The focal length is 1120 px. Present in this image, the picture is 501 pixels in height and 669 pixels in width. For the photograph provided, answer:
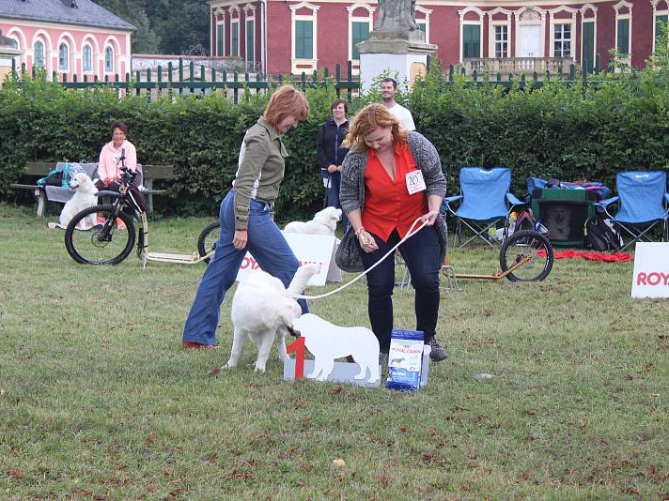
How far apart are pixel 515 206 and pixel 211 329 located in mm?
6963

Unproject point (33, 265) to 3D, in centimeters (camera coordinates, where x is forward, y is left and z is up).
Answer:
(1150, 311, -16)

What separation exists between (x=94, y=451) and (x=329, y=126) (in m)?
8.84

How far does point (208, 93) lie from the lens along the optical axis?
17069 millimetres

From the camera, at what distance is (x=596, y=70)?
14.8m

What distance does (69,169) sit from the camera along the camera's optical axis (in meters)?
16.1

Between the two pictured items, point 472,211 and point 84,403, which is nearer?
point 84,403

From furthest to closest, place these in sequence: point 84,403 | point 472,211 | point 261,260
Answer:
point 472,211, point 261,260, point 84,403

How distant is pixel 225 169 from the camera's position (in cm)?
1587

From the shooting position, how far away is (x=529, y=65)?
58.8 meters

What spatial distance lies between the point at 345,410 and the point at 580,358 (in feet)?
6.91

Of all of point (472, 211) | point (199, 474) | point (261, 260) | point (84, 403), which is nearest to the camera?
point (199, 474)

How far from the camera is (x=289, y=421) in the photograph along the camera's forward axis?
5868 mm

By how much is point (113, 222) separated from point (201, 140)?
457 cm

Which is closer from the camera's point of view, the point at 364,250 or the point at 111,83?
the point at 364,250

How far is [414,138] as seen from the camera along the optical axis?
671 cm

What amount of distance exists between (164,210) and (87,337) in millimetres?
8717

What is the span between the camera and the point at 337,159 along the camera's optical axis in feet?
45.1

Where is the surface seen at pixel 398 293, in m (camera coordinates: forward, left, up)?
(10.20, -0.59, -0.39)

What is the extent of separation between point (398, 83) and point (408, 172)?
8952mm

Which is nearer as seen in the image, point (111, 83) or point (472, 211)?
point (472, 211)

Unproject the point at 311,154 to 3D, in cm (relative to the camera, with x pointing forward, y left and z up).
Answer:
(1514, 31, 130)

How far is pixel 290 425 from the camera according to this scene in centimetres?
580
